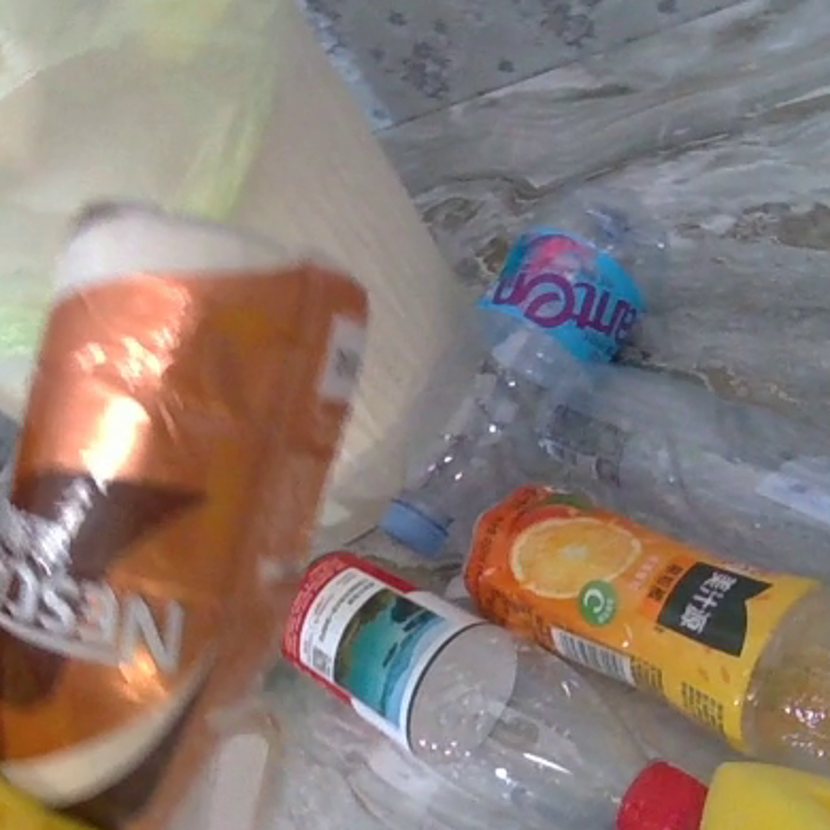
- Relative to the orange juice bottle at x=816, y=677, is steering to the right a move toward or away from it?
(A) away from (B) toward
- B
- Which vertical line of a 3x3 composition grid lies farther from the orange juice bottle at x=816, y=677: right or left?
(A) left (B) right
- A
